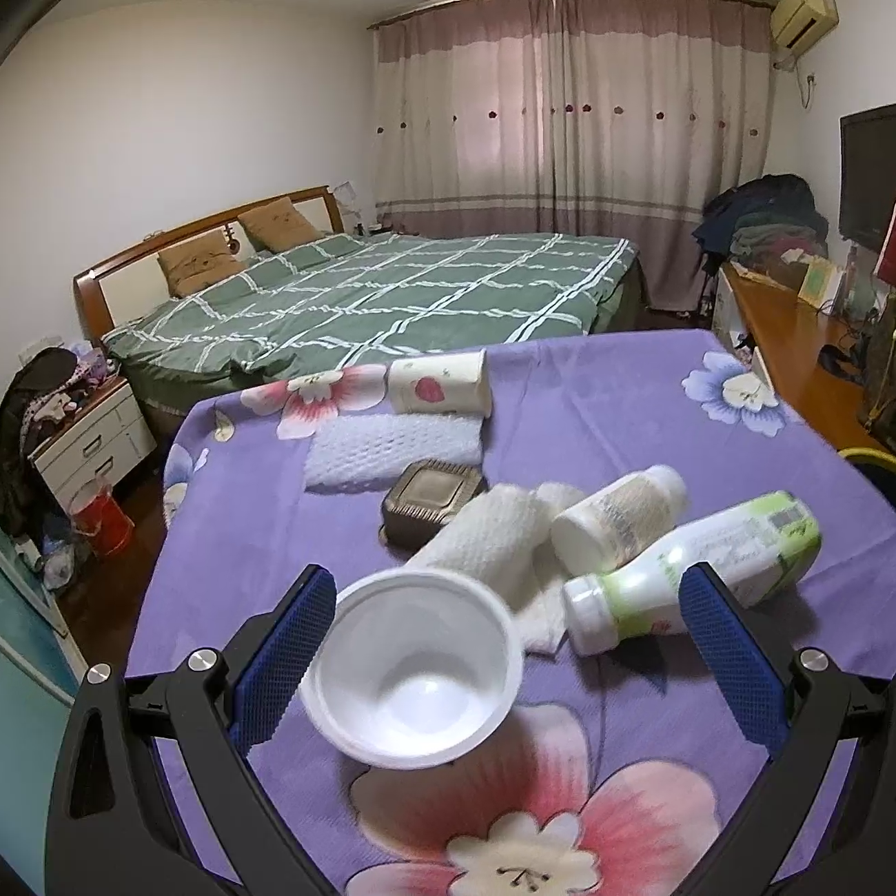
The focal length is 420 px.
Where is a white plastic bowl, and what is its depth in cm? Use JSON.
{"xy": [413, 679], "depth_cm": 19.5}
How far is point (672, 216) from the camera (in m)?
2.342
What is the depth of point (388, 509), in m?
0.261
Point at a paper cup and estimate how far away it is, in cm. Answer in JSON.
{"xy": [441, 383], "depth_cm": 34.9}
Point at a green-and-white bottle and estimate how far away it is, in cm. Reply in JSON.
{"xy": [729, 554], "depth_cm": 18.8}
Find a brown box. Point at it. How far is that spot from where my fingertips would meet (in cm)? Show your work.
Where the fingertips would meet: pixel (500, 565), depth ≈ 13.1 cm
Brown box: pixel (431, 493), depth ≈ 27.1 cm
Ahead = object depth - fingertip depth = 27.1 - 13.1 = 14.0 cm
Right of the fingertips ≈ -4.5 cm
Down from the fingertips ≈ -1.0 cm
Total distance = sqrt(ahead^2 + right^2 + down^2) = sqrt(14.0^2 + (-4.5)^2 + (-1.0)^2) = 14.7 cm
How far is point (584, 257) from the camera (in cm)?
164.2
